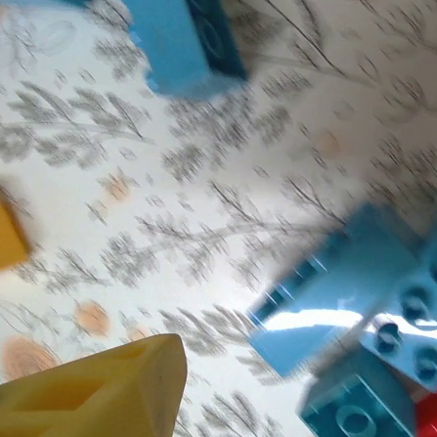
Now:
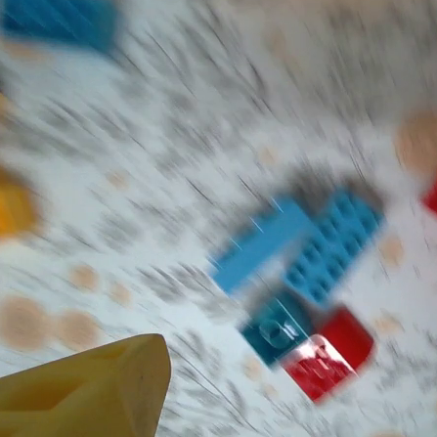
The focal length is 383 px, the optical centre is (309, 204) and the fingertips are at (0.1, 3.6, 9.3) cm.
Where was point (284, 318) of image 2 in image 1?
[369, 400]
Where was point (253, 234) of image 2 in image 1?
[314, 273]
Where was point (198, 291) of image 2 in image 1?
[243, 344]
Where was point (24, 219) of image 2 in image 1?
[17, 247]
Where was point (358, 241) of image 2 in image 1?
out of view
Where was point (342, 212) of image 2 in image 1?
out of view
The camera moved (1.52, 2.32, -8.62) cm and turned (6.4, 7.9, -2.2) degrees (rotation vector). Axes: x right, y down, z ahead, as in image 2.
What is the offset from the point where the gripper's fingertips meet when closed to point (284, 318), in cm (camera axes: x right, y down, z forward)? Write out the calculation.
In image 1: (369, 400)
Lens distortion: small
With the camera's turn undone = (369, 400) rotated by (-6.4, -7.9, 2.2) degrees = (309, 456)
Parallax in y = 456 - 318 = 138 px
Pixels from centre = 456 - 204 = 252 px
Depth = (focal length * move down - pixels from centre * move ahead) / parallax = (383 * 2.32 - 252 * (-8.62)) / 138 = (888.56 - (-2172.24)) / 138 = 3060.8 / 138 = 22.2 cm
Right of the camera = (x - centre x) * depth / focal length = (284 - 309) * 22.2 / 383 = -1.4 cm
Down from the camera = (y - centre y) * depth / focal length = (318 - 204) * 22.2 / 383 = 6.6 cm
Offset = (right, down, depth) - fingertips = (-1.4, 6.6, 22.2) - (0.1, 3.6, 9.3) = (-1.5, 3.0, 12.9) cm
Between the fingers? no
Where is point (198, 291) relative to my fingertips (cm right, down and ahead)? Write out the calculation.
In image 1: (243, 344)
Lens distortion: small
With the camera's turn undone = (243, 344) rotated by (-6.4, -7.9, 2.2) degrees = (175, 397)
Parallax in y = 397 - 291 = 106 px
Pixels from centre = 397 - 204 = 193 px
Depth = (focal length * move down - pixels from centre * move ahead) / parallax = (383 * 2.32 - 193 * (-8.62)) / 106 = (888.56 - (-1663.66)) / 106 = 2552.22 / 106 = 24.1 cm
Right of the camera = (x - centre x) * depth / focal length = (198 - 309) * 24.1 / 383 = -7.0 cm
Down from the camera = (y - centre y) * depth / focal length = (291 - 204) * 24.1 / 383 = 5.5 cm
Offset = (right, down, depth) - fingertips = (-7.0, 5.5, 24.1) - (0.1, 3.6, 9.3) = (-7.1, 1.9, 14.8) cm
Between the fingers? no
